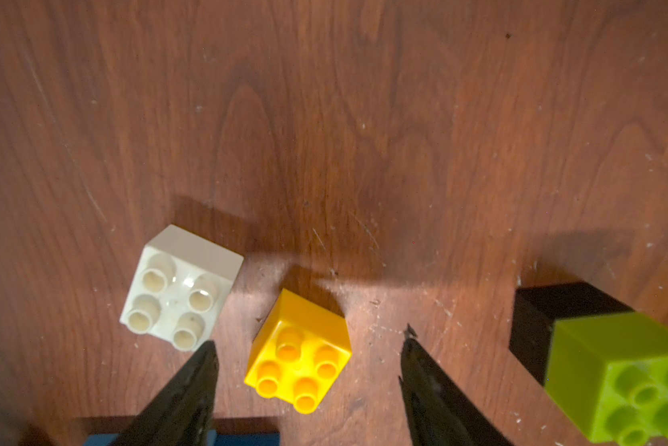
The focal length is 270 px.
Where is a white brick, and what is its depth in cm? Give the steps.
Pixel: (182, 284)
Endpoints: (136, 270), (222, 309)
Size in the image = √((222 - 136)² + (309 - 270)²) = 94 px
Actual size ≈ 3.1 cm
Depth = focal length · actual size / size in the image = 270 · 3.1 / 94 = 8.9 cm
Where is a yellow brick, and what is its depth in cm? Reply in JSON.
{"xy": [302, 354], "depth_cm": 10.4}
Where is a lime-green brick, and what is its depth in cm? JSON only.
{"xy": [626, 375], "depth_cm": 8.4}
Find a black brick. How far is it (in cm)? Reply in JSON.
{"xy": [543, 317], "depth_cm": 10.6}
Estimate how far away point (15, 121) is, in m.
0.094
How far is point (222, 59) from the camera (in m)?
0.093
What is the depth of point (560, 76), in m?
0.099
